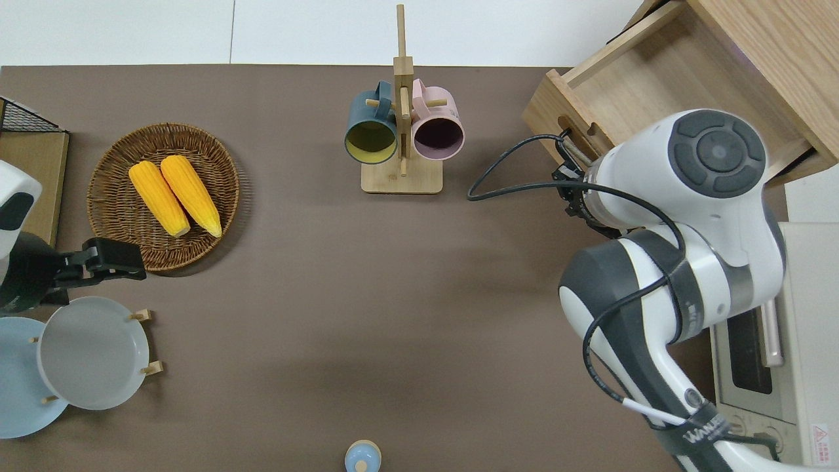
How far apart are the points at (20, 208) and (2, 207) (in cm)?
1.3
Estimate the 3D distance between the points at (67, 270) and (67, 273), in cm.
0.4
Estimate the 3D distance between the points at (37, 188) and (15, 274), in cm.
7.4
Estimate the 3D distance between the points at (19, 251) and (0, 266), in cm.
2.9
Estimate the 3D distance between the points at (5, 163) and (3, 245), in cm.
6.4
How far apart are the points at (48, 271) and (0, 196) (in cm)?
8.8
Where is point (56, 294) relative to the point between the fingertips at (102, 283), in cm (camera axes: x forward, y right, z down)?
-1.5, -4.1, 1.0
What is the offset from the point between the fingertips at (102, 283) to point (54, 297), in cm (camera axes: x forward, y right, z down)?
-2.0, -3.9, 1.4
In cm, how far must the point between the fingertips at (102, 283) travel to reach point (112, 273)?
7.4
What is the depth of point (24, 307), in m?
0.394
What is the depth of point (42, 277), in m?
0.393
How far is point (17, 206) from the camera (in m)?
0.347
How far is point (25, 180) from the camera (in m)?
0.348
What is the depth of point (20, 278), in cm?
37.2
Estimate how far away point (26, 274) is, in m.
0.377
